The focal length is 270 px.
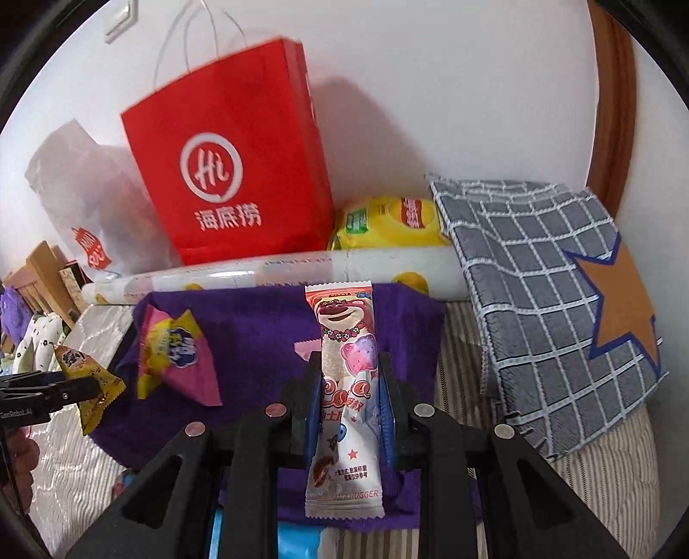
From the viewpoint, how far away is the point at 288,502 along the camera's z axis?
0.137 m

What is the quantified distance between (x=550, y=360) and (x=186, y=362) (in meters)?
0.312

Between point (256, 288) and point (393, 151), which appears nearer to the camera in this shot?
point (256, 288)

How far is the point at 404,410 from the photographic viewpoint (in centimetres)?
7.6

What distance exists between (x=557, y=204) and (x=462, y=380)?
26.1cm

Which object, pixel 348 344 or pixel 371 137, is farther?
pixel 371 137

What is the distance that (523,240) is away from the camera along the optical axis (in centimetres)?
24.6

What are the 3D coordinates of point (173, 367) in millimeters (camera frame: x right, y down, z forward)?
(-154, 65, 189)

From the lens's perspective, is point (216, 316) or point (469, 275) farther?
point (216, 316)

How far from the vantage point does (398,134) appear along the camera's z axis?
1.022ft

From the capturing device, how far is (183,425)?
7.46 inches

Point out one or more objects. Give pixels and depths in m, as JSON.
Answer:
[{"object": "long white bear-print candy packet", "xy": [346, 386], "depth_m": 0.098}, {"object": "yellow packet", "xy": [387, 224], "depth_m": 0.316}, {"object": "grey checked cloth", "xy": [550, 292], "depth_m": 0.208}]

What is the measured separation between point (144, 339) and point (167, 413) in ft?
0.254

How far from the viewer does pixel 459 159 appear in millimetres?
325

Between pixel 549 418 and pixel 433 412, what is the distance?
0.473 feet

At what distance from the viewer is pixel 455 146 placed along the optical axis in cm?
31.2

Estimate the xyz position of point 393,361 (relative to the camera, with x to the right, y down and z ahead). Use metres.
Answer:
(0.035, 0.055, 0.204)

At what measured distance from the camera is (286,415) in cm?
7.3
